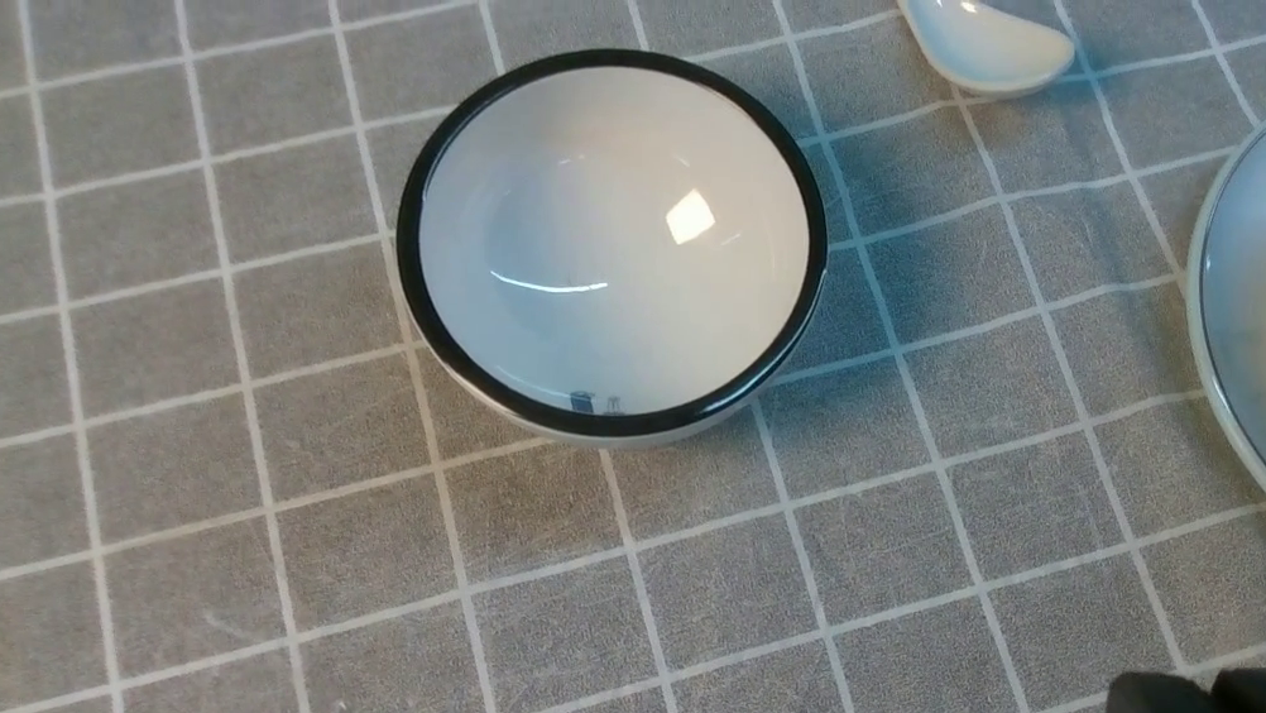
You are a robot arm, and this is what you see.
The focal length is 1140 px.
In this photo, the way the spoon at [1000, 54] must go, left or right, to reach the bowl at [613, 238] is left.
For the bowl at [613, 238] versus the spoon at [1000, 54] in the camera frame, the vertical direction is down.
